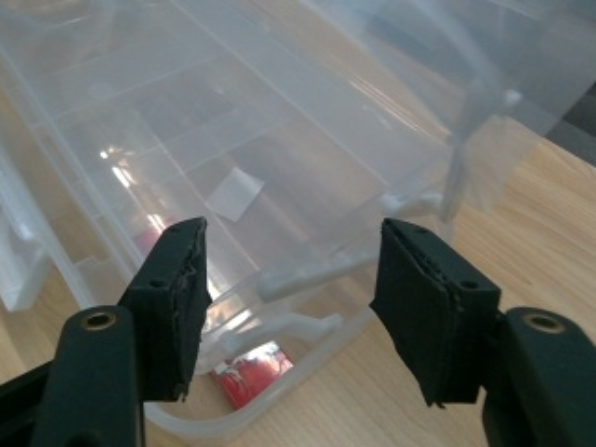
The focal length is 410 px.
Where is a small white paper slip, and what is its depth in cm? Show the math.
Pixel: (237, 190)
Edge pixels: (220, 184), (248, 205)
Size in the image = √((248 - 220)² + (205 - 184)²) = 35 px
Actual size ≈ 2.7 cm
Distance = focal length × actual size / size in the image = 410 × 2.7 / 35 = 31.6 cm
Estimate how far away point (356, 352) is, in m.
0.28
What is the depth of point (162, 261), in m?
0.08
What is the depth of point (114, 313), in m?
0.07
